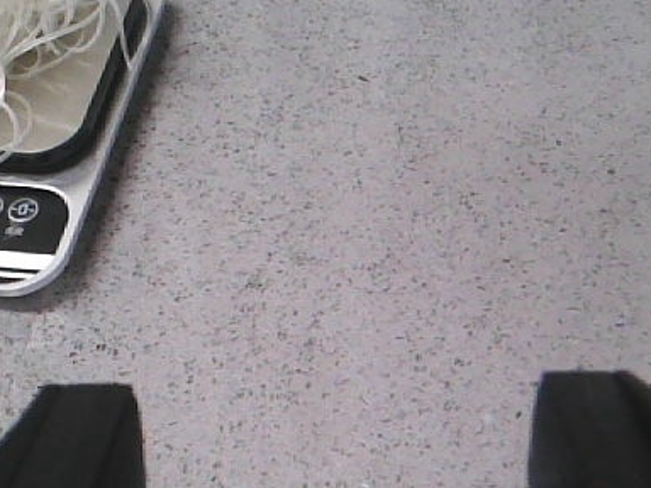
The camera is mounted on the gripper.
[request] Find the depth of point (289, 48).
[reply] About 43.2 centimeters
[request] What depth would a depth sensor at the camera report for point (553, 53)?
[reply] About 43.1 centimeters
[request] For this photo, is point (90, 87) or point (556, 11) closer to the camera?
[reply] Point (90, 87)
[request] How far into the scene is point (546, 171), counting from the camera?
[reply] About 38.0 centimeters
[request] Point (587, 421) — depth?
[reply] About 10.5 centimeters
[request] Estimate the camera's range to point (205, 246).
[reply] About 35.3 centimeters
